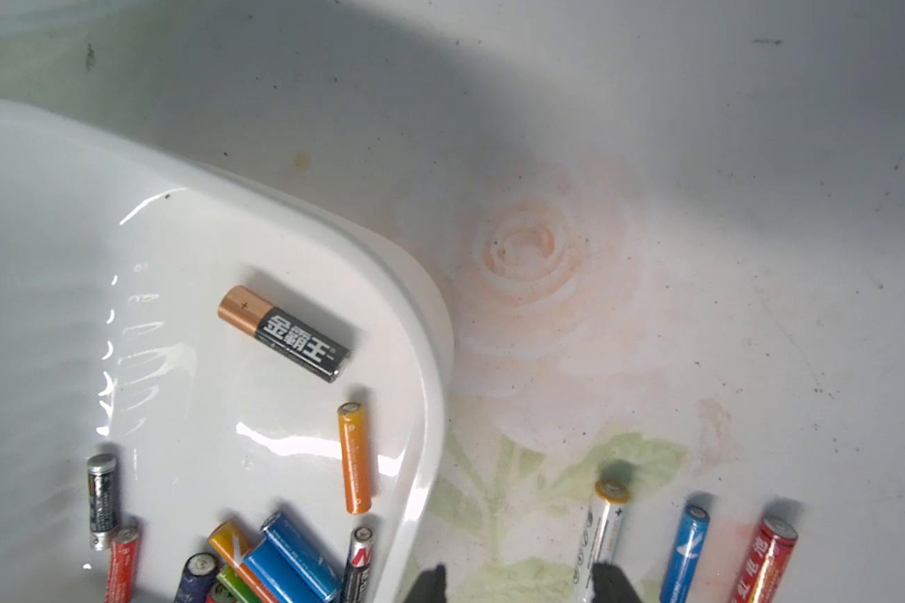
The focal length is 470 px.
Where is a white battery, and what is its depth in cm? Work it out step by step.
Location: (604, 529)
Edges: (582, 601), (615, 479)
Apparent size = sqrt((615 - 582)^2 + (601 - 479)^2) = 126 px
Real size ≈ 5.0 cm
Distance from the camera = focal length * real size / apparent size = 470 * 5.0 / 126 = 18.7 cm
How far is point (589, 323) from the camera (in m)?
0.183
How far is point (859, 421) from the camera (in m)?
0.182
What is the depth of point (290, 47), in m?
0.170
